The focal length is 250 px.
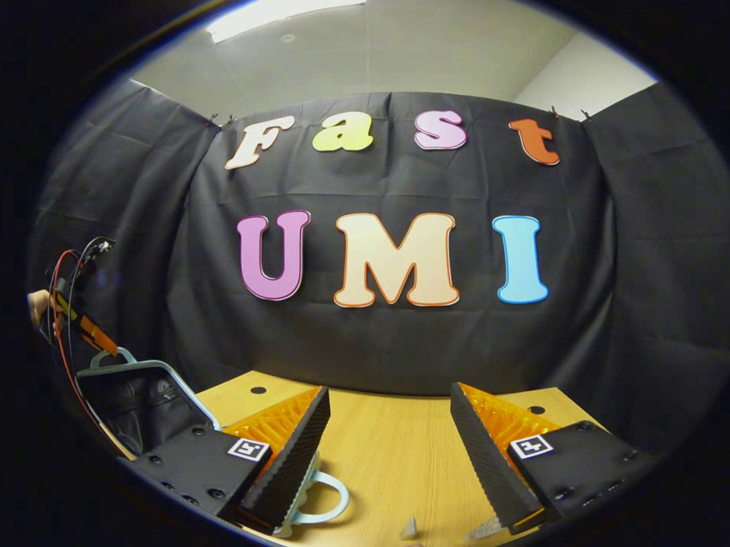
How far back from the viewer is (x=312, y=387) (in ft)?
2.351

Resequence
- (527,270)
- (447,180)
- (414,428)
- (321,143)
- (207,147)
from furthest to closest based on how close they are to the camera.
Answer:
(207,147) → (321,143) → (447,180) → (527,270) → (414,428)

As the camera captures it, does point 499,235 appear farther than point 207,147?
No

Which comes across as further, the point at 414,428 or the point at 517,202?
the point at 517,202

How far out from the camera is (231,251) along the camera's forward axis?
0.785 m

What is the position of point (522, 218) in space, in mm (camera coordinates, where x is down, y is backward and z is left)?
(-208, -650, -500)

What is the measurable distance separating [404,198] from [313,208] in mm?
292

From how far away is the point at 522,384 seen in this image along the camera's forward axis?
2.008 ft

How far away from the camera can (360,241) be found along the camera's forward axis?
0.718 metres

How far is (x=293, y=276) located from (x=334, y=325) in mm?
210

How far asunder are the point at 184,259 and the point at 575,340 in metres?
1.553

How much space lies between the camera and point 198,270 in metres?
0.803

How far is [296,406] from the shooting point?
0.120m

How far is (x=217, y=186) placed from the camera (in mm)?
839

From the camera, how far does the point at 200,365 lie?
0.785 m

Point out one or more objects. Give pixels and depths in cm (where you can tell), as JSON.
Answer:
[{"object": "raised lid", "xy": [133, 399]}, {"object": "yellow wooden table", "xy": [391, 449], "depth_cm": 41.6}]

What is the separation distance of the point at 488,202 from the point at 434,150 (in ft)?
0.937

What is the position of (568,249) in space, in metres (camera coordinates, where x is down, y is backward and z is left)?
(-0.098, -0.600, -0.670)
